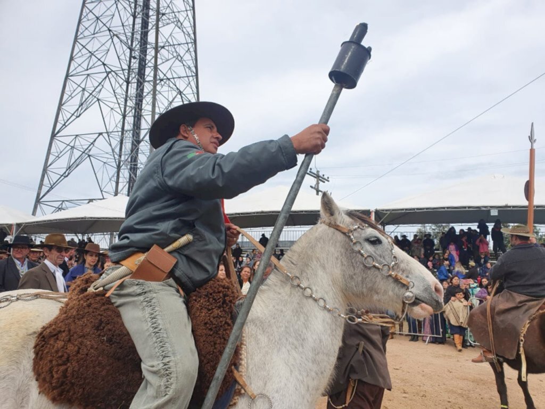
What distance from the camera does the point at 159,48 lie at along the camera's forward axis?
22.5m

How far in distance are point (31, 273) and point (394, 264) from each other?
5664 millimetres

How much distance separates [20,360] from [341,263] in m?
1.95

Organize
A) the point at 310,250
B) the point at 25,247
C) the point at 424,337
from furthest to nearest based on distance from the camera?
the point at 424,337 → the point at 25,247 → the point at 310,250

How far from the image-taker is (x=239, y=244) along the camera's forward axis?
18844 mm

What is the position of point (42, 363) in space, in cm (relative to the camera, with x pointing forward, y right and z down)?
(199, -119, 82)

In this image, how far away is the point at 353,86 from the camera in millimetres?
2348

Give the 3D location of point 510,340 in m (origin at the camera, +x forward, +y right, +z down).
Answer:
(6.07, 3.74, 2.12)

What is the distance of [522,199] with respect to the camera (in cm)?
1403

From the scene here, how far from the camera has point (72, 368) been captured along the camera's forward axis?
193 centimetres

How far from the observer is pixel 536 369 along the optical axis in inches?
240

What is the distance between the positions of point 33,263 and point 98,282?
8.20m

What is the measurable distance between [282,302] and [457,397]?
6.62 m

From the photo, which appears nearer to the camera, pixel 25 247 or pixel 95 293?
pixel 95 293

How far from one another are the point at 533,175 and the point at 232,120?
34.8 ft

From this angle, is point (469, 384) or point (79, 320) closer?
point (79, 320)

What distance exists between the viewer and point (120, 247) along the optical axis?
2234 mm

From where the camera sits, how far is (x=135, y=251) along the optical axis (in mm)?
2176

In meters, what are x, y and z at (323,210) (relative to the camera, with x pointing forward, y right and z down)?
(2.75, 0.36, 0.04)

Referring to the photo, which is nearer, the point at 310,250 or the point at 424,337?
the point at 310,250

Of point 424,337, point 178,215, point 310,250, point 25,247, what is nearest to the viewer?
point 178,215

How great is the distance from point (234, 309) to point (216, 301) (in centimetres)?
16

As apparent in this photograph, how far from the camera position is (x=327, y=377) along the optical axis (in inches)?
95.3
